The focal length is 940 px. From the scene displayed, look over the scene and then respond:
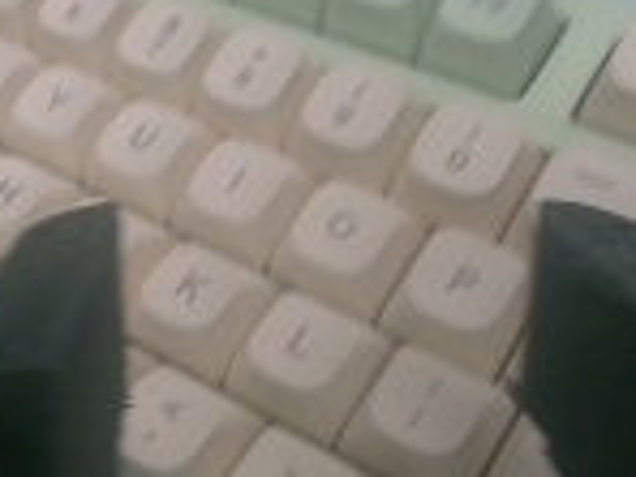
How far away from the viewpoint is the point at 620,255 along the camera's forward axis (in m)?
0.089

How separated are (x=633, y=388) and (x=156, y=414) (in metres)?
0.065

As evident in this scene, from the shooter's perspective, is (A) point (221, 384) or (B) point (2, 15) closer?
(A) point (221, 384)

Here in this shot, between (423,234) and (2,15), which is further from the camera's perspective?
(2,15)

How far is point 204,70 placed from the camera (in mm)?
158

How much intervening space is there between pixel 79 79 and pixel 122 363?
0.077 m

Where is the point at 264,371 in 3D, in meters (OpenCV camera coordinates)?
(-0.007, 0.018, 0.125)

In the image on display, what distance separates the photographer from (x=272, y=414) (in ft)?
0.412

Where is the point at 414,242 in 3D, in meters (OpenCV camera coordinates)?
(0.014, 0.001, 0.135)

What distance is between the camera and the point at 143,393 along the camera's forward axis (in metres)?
0.125

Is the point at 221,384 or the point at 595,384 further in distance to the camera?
the point at 221,384

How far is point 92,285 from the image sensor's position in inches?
3.40

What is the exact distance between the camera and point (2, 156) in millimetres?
154

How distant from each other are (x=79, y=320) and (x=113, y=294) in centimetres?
1.5

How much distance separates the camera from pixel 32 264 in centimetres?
8.9

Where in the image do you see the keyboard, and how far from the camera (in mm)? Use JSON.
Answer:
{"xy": [277, 109], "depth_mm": 149}

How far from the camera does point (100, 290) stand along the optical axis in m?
0.089
